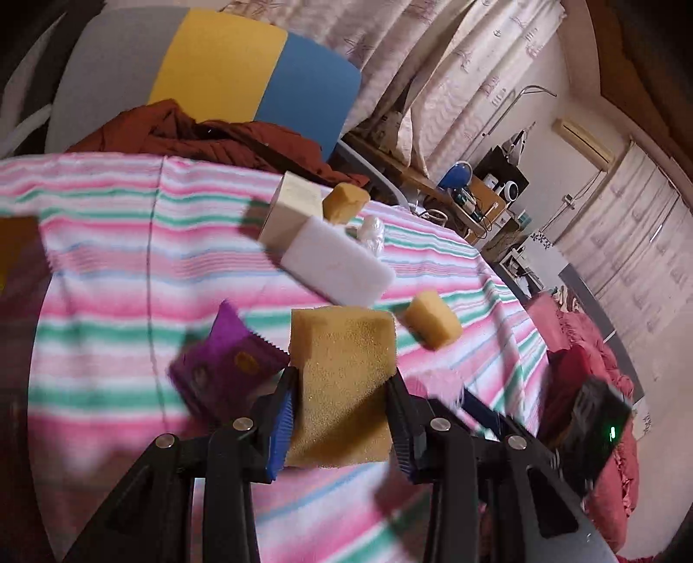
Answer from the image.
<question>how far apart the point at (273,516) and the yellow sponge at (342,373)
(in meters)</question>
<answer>About 0.097m</answer>
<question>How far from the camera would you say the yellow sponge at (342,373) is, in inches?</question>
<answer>About 4.2in</answer>
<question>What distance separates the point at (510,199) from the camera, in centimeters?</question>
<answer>About 200.5cm</answer>
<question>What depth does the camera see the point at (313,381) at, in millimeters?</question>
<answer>About 104mm</answer>
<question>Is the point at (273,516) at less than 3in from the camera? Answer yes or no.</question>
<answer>No</answer>
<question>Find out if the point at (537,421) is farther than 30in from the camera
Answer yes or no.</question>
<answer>No</answer>
